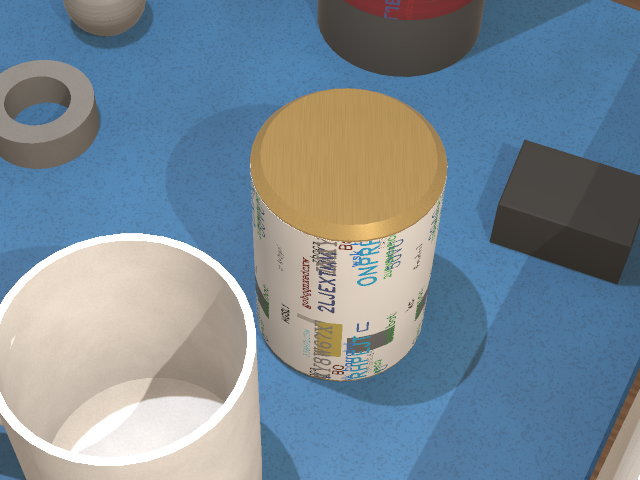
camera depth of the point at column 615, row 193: 542 mm.
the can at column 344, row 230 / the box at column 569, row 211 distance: 147 mm.
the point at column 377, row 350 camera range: 498 mm.
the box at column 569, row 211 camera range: 535 mm.
